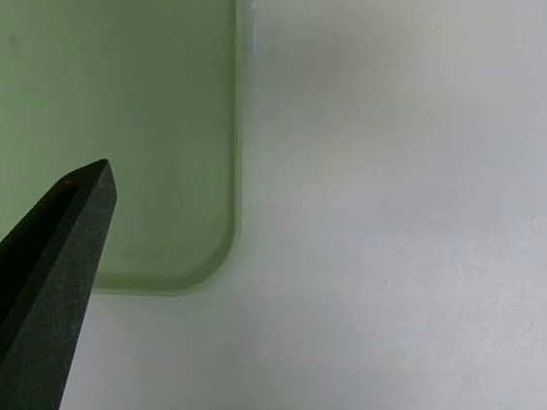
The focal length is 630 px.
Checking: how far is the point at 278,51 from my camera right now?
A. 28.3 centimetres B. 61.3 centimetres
A
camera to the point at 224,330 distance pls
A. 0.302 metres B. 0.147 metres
A
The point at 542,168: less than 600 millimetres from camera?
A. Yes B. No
A
